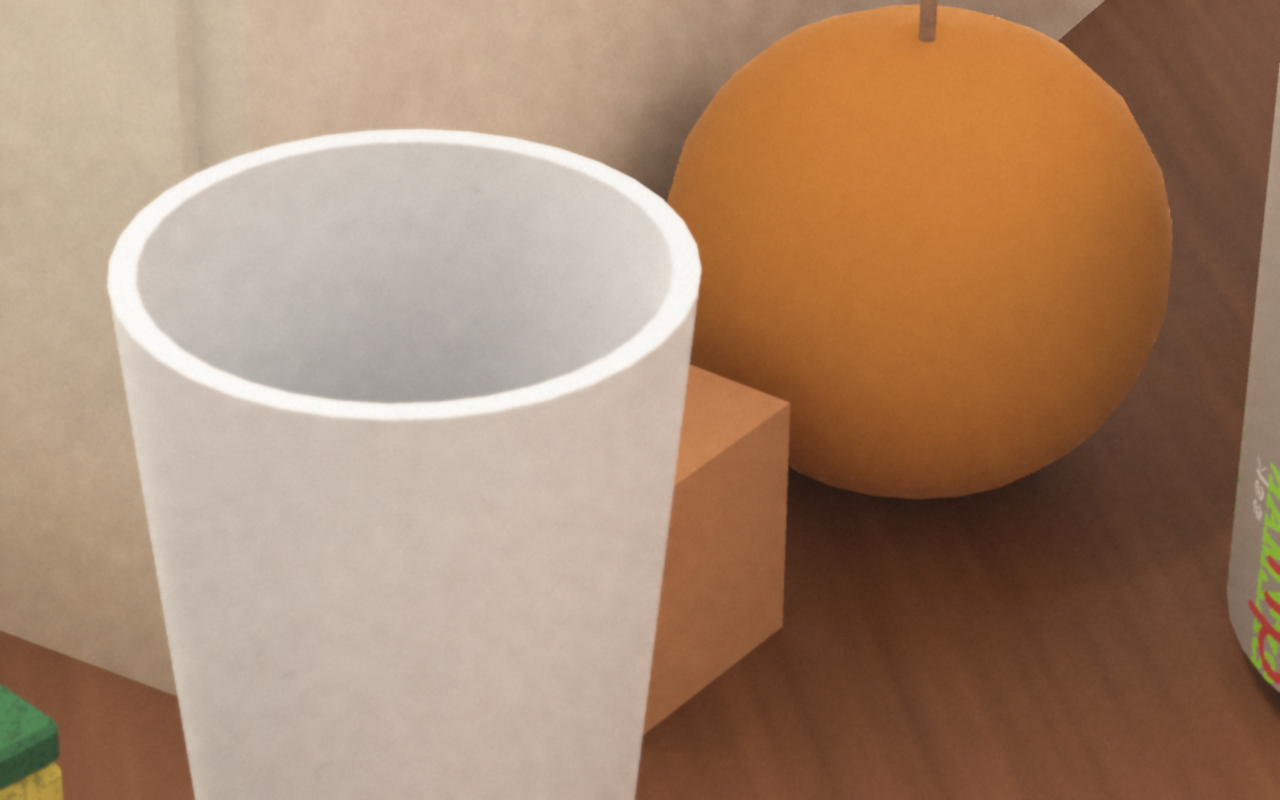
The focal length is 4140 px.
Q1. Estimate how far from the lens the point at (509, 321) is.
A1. About 50.2 centimetres.

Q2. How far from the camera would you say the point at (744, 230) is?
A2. Estimated at 59.8 centimetres.

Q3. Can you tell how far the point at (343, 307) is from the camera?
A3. The point at (343, 307) sits about 50.2 centimetres away.

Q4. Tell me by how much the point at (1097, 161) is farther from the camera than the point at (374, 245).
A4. Looks like 10.0 centimetres.

